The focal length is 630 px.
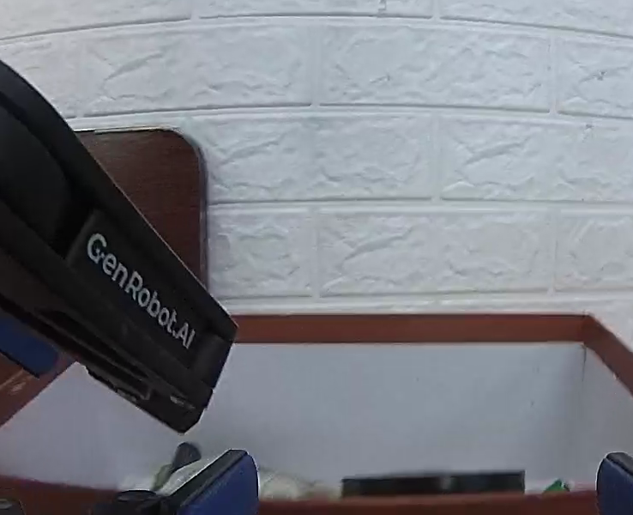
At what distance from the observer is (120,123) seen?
47.4 centimetres

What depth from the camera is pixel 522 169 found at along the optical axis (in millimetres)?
483

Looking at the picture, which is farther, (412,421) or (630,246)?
(630,246)

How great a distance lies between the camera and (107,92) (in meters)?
0.47

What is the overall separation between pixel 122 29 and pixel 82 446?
31.7 cm

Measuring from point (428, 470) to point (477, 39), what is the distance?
331mm

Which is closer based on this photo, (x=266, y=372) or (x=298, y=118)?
(x=266, y=372)

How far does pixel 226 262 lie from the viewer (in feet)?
1.59

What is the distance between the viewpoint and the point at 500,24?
473 millimetres

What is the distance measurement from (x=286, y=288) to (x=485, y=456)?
21.4cm

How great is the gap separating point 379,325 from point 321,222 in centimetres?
17.0

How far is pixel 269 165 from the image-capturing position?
48.0 cm

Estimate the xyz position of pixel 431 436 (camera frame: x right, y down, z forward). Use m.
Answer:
(0.061, 0.097, 0.330)

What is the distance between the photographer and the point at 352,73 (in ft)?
1.56

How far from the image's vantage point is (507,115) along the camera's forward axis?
1.573ft

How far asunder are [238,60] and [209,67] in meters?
0.02

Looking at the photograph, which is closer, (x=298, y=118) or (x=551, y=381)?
(x=551, y=381)

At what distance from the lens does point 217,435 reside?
34.1cm

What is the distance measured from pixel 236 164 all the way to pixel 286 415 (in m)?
0.21

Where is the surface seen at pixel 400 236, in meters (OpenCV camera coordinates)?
(0.065, -0.016, 0.486)

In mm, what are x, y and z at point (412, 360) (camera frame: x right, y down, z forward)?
(50, 54, 327)
